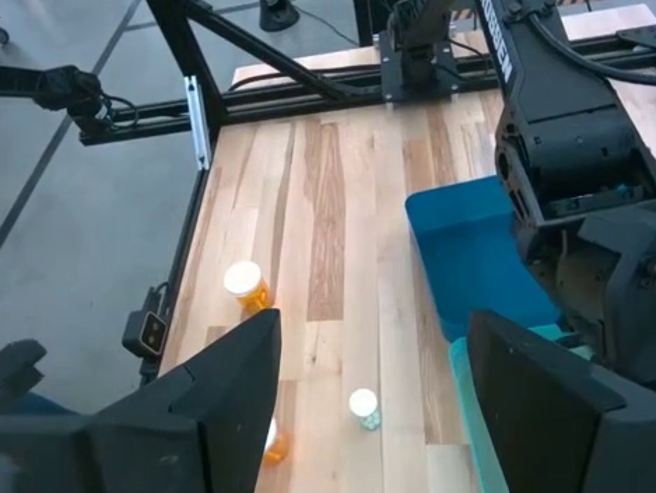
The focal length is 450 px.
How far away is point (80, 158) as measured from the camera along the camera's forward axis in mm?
2401

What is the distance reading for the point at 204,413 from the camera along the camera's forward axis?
0.060m

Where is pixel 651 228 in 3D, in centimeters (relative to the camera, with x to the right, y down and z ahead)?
(14.9, -0.8, 20.5)

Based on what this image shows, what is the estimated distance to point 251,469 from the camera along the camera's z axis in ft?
0.270

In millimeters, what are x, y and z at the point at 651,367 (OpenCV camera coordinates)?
(154, 58, 211)

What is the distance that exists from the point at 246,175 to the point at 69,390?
4.277 ft

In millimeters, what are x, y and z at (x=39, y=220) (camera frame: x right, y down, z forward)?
(-1389, -124, 2167)

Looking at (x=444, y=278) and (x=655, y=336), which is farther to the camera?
(x=444, y=278)

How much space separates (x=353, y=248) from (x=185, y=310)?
0.244 meters

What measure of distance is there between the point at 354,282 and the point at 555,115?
35.8 centimetres

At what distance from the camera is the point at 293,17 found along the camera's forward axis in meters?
2.814

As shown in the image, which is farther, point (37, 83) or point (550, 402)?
point (37, 83)

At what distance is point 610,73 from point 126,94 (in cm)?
291.8

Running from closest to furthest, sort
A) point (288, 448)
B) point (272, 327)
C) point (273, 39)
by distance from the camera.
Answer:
point (272, 327), point (288, 448), point (273, 39)

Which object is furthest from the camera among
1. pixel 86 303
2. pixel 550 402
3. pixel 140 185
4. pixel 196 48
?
pixel 140 185

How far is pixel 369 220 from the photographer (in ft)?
2.122

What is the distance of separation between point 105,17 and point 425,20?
11.929 feet

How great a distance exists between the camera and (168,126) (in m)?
0.866

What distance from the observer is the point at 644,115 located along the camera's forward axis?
668mm

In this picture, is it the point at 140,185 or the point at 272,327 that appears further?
the point at 140,185

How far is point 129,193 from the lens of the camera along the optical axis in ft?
7.051

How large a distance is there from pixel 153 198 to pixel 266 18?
145.9cm

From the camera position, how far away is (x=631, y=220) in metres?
0.218
